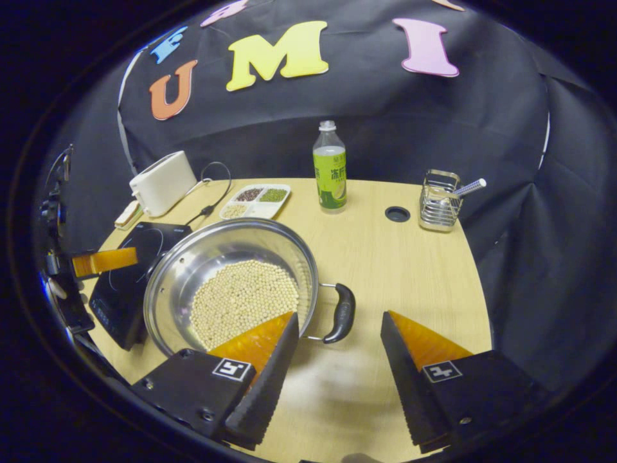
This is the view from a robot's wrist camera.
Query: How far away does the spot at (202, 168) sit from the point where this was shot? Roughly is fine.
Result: 77 centimeters
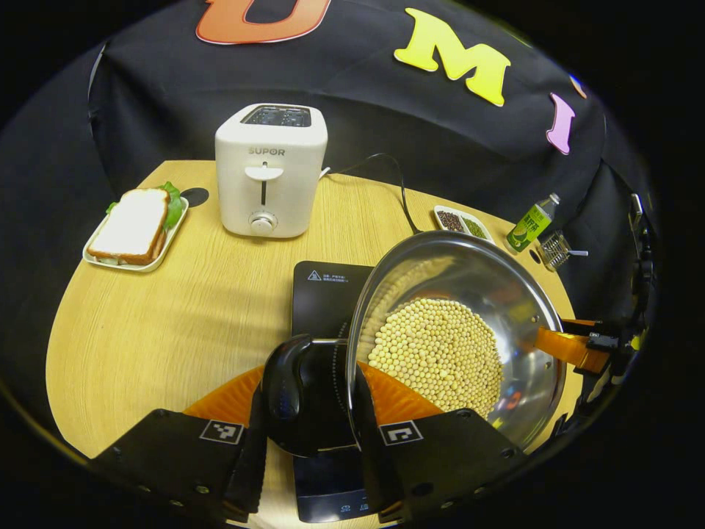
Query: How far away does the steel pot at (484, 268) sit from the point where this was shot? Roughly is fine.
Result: 23 centimeters
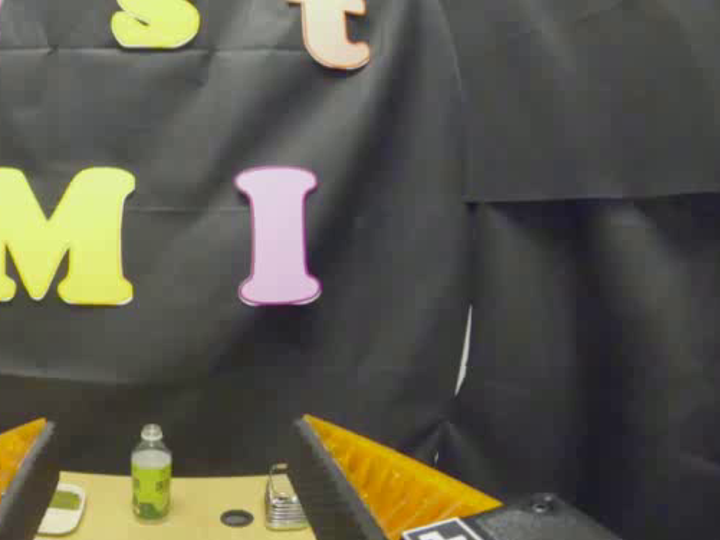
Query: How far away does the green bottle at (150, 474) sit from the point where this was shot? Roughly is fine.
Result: 57 centimeters
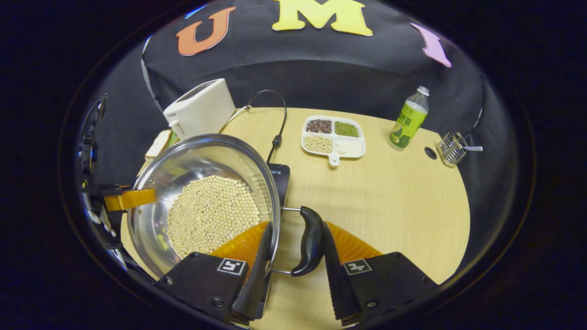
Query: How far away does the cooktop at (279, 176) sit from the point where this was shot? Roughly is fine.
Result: 25 centimeters
